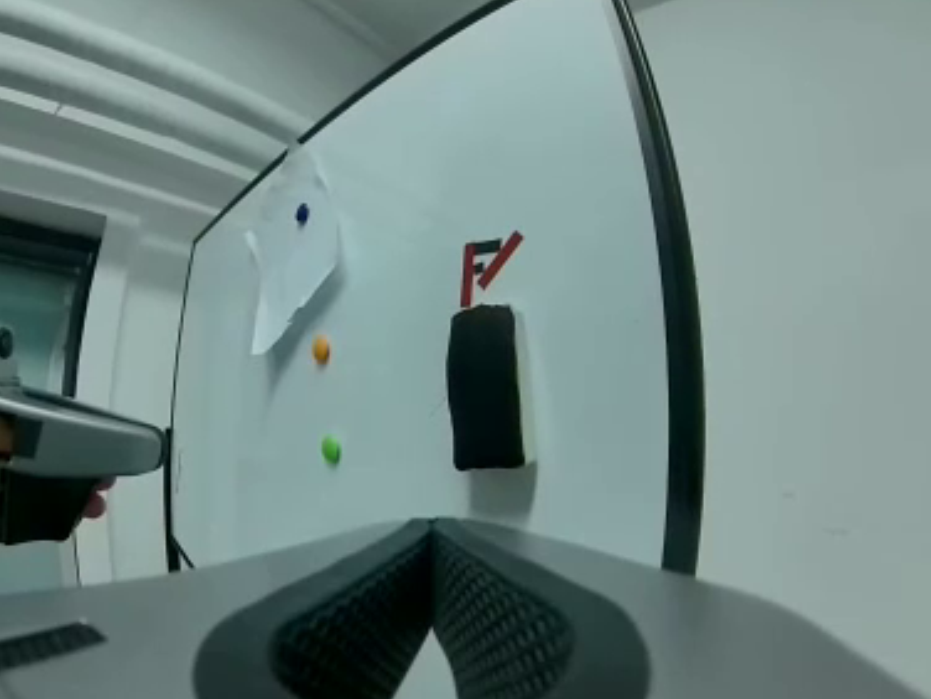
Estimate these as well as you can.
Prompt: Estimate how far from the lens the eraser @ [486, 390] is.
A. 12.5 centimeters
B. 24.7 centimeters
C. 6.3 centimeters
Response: B

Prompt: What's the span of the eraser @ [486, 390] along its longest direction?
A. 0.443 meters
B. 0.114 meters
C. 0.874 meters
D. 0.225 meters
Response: B

